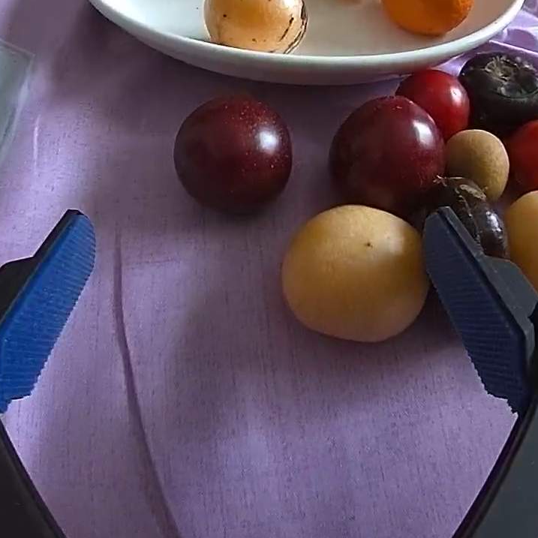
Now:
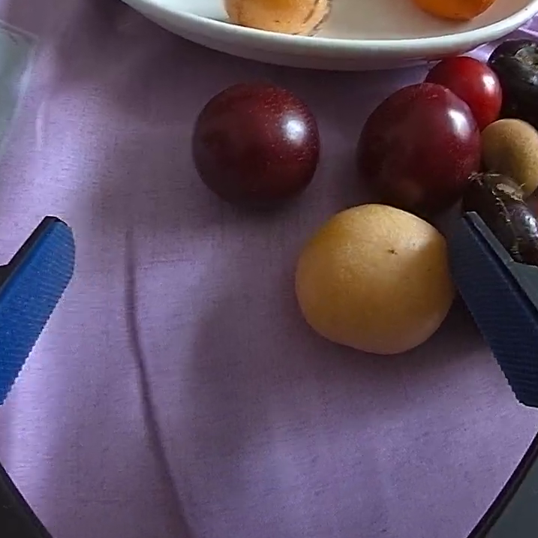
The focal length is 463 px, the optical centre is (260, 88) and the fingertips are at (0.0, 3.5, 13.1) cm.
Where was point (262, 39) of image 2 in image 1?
[239, 57]
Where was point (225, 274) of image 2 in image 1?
[206, 273]
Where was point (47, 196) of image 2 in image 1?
[43, 201]
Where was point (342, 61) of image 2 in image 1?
[315, 76]
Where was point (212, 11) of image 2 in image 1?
[195, 31]
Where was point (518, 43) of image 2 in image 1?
[489, 55]
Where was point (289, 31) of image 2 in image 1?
[265, 49]
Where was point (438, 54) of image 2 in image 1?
[409, 68]
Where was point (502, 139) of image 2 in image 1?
[465, 148]
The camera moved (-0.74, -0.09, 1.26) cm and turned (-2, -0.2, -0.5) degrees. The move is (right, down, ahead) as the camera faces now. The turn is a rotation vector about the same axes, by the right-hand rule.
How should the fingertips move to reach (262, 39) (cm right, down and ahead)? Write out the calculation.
In image 1: (239, 57)
Lens distortion: small
Without the rotation = (239, 57) rotated by (2, 0.2, 0.5) degrees = (241, 41)
Shift in x = 241 - 262 = -21 px
Pixels from centre = 241 - 260 = -19 px
Depth = (focal length × move right - pixels from centre × move ahead) / shift = (463 × (-0.74) - (-19) × 1.26) / (-21) = (-342.62 - (-23.94)) / (-21) = -318.68 / (-21) = 15.2 cm
Right of the camera = (x - centre x) × depth / focal length = (262 - 260) × 15.2 / 463 = 0.1 cm
Down from the camera = (y - centre y) × depth / focal length = (39 - 88) × 15.2 / 463 = -1.6 cm
Offset = (right, down, depth) - fingertips = (0.1, -1.6, 15.2) - (0.0, 3.5, 13.1) = (0.1, -5.1, 2.1) cm
Between the fingers? no
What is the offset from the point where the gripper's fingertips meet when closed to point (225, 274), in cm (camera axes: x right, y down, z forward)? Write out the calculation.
In image 1: (206, 273)
Lens distortion: large, but it has little effect on this depth
Without the rotation = (206, 273) rotated by (2, 0.2, 0.5) degrees = (207, 254)
Shift in y = 254 - 274 = -20 px
Pixels from centre = 254 - 88 = 166 px
Depth = (focal length × move down - pixels from centre × move ahead) / shift = (463 × (-0.09) - 166 × 1.26) / (-20) = (-41.67 - 209.16) / (-20) = -250.83 / (-20) = 12.5 cm
Right of the camera ≈ -1.0 cm
Down from the camera ≈ 5.4 cm
Offset = (right, down, depth) - fingertips = (-1.0, 5.4, 12.5) - (0.0, 3.5, 13.1) = (-1.0, 1.9, -0.6) cm
Between the fingers? maybe
